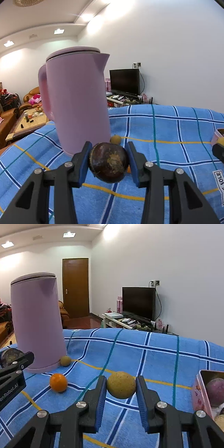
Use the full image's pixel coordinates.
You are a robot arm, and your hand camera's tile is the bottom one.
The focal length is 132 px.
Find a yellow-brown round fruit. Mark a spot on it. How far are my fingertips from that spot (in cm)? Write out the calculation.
Where the fingertips would meet: pixel (120, 382), depth ≈ 12.9 cm
Yellow-brown round fruit: pixel (121, 385), depth ≈ 10.7 cm
Ahead = object depth − fingertip depth = 10.7 − 12.9 = -2.2 cm
Right of the fingertips ≈ 0.0 cm
Down from the fingertips ≈ -0.3 cm
Straight-line distance = √(ahead² + right² + down²) = √((-2.2)² + 0.0² + (-0.3)²) = 2.2 cm
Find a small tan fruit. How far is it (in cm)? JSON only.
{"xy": [65, 360], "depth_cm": 30.1}
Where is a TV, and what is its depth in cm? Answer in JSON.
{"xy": [138, 303], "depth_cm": 186.5}
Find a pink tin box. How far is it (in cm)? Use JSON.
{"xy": [197, 390], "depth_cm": 18.8}
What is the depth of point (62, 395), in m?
0.213
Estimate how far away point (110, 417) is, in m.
0.176
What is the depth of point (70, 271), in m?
3.606
